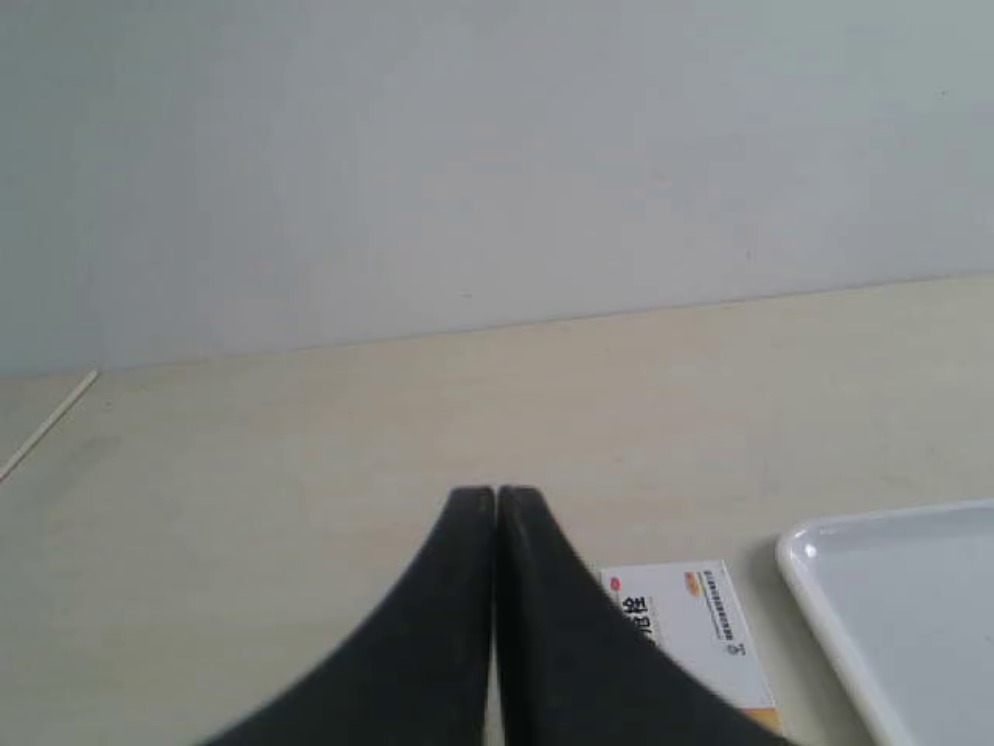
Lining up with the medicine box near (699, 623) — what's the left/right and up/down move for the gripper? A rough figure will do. 0.09 m to the right and 0.17 m down should do it.
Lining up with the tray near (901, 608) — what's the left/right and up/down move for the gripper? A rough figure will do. 0.19 m to the right and 0.17 m down should do it.
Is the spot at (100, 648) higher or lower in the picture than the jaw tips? The spot at (100, 648) is lower in the picture.
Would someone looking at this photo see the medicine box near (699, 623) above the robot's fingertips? No.
